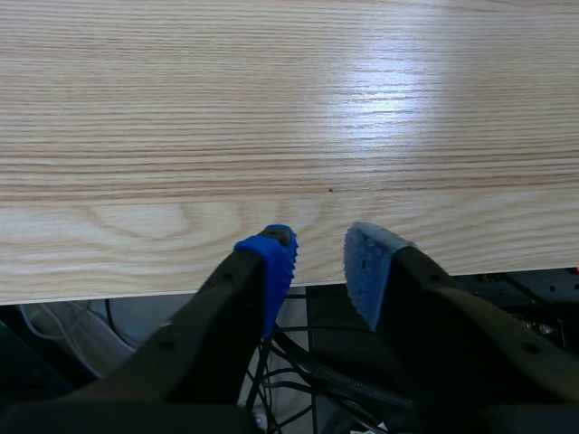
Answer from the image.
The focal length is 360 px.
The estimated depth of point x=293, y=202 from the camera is 142 mm.
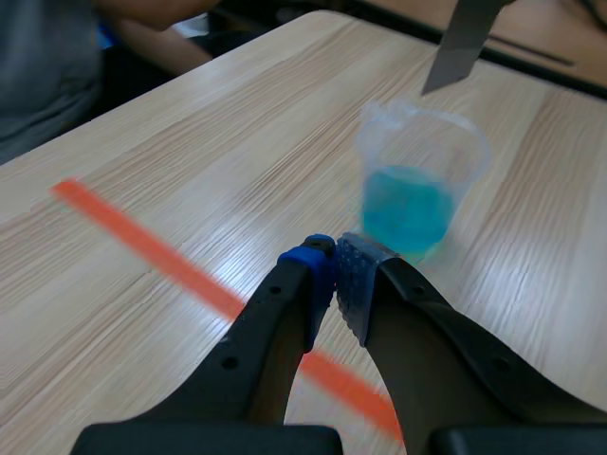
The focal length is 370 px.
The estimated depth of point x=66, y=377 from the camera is 233 mm.
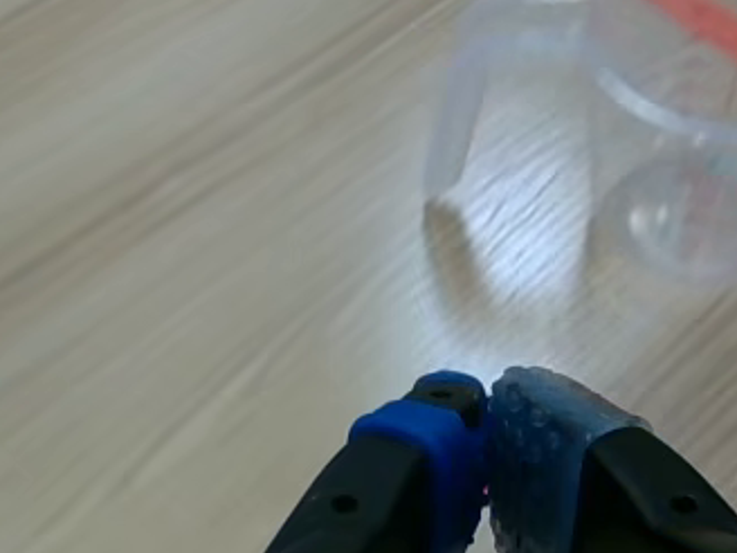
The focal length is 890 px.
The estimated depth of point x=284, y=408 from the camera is 288 mm.
